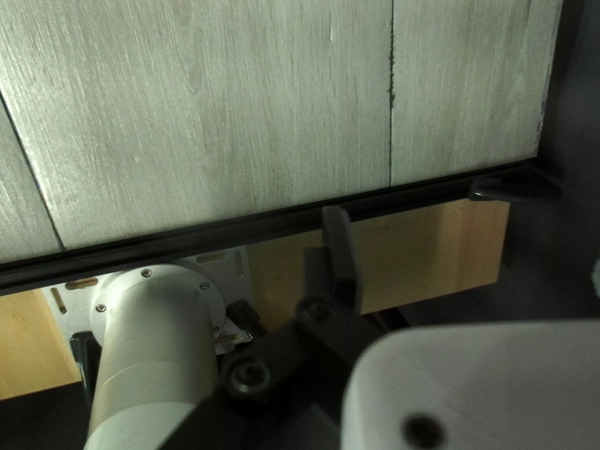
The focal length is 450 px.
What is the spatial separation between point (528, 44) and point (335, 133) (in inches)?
7.42

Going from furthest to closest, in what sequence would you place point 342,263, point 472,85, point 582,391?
point 472,85 → point 342,263 → point 582,391

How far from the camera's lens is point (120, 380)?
1.034 ft

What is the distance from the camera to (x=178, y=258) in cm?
42.0

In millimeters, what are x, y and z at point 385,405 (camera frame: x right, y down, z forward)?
(14, 29, 72)

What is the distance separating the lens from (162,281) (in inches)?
15.73

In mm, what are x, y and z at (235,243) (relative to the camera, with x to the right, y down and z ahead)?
(-58, 16, 400)

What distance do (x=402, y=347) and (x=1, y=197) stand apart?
374 mm

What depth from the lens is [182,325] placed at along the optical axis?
1.173 feet

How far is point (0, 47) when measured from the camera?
30.3 cm

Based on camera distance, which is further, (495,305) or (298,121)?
(495,305)

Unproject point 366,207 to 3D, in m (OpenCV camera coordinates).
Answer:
(0.061, -0.016, 0.420)

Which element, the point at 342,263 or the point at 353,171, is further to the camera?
the point at 353,171

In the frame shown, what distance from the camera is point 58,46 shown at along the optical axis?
311mm

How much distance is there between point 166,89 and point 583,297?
478 millimetres

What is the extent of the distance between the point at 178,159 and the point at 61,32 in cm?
12.0

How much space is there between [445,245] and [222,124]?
273 millimetres

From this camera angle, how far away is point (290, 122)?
379 mm

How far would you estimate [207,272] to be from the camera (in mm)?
437

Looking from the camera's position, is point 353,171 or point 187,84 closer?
point 187,84

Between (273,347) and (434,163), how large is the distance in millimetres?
367

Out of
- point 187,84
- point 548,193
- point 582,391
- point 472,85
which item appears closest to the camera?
point 582,391

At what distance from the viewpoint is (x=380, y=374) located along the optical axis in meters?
0.077
